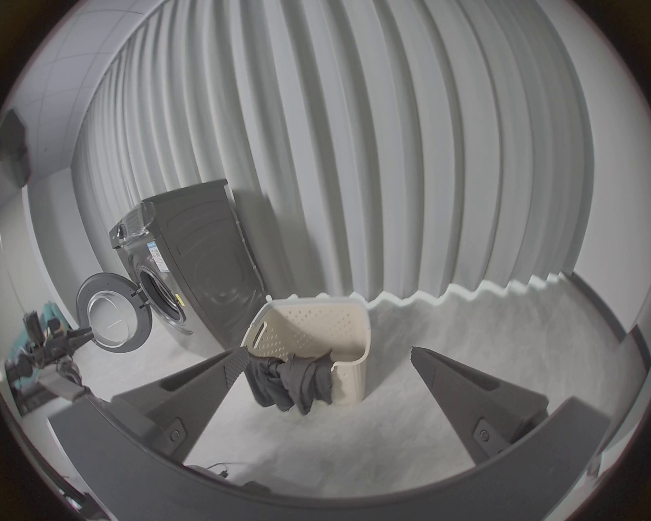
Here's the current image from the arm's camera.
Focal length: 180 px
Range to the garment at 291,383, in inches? approximately 15.7 inches
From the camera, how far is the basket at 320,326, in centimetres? approximately 67.9 centimetres
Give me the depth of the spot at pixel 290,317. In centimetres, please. approximately 67.6 centimetres
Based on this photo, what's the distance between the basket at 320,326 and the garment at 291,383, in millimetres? approximately 294 millimetres
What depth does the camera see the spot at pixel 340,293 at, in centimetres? approximately 104.7 centimetres
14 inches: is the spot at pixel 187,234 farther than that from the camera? yes
